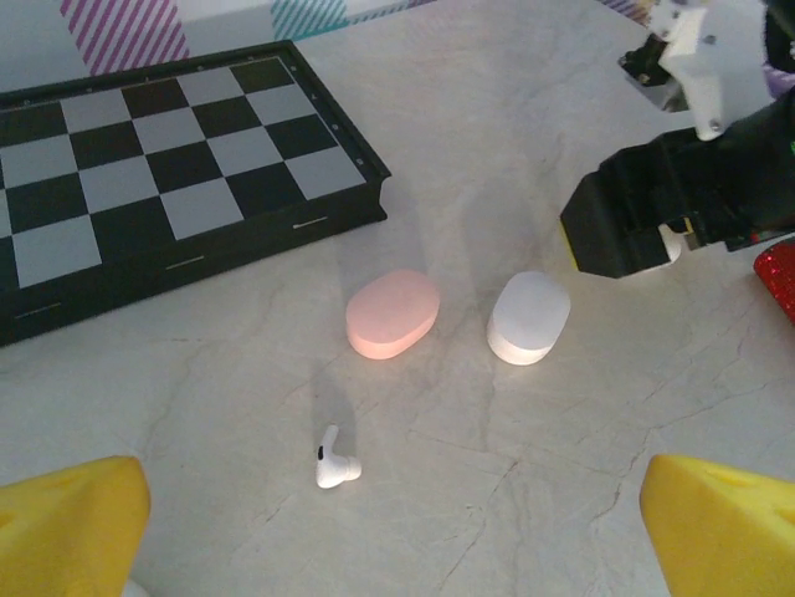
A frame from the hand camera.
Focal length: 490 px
Along the camera's axes, how far is it from the earbud at 336,469 to the pink case at 393,311 in each of left/right, up/down and forward/back? Report lengths in mm. Positive means right and up and forward. Answer: [28, 75, 41]
Is the pink case at 393,311 too wide for a parallel gripper with a 100 millimetres stroke? True or false? Answer: false
